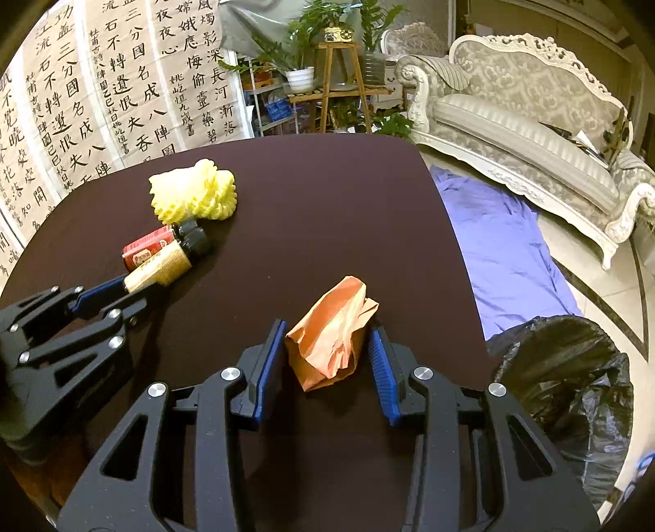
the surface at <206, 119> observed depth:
0.90 metres.
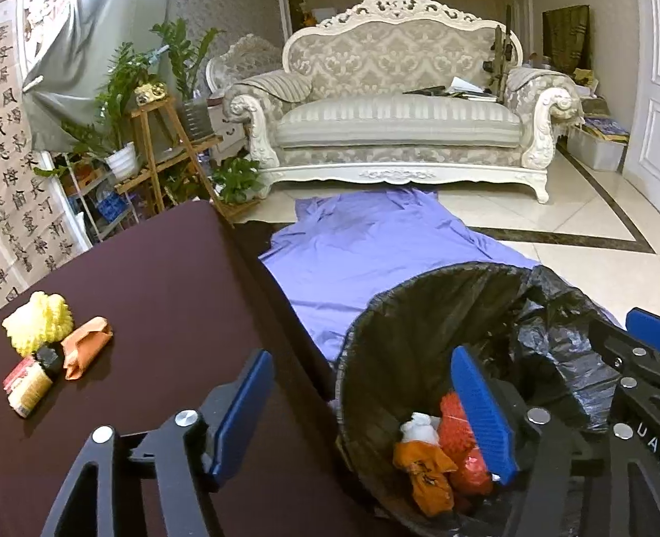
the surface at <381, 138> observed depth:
1.42 metres.
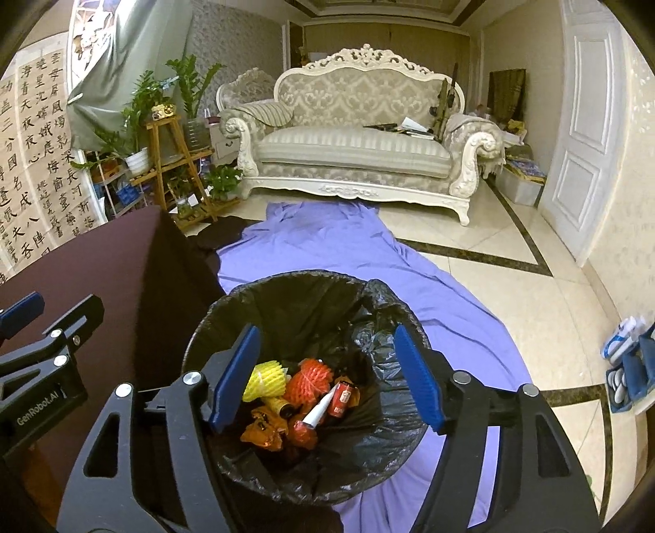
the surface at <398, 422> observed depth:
0.20 metres.
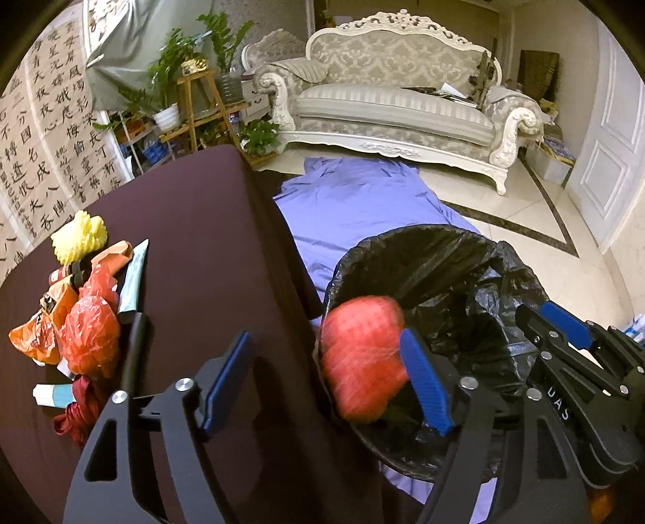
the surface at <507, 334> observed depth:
0.23 metres.
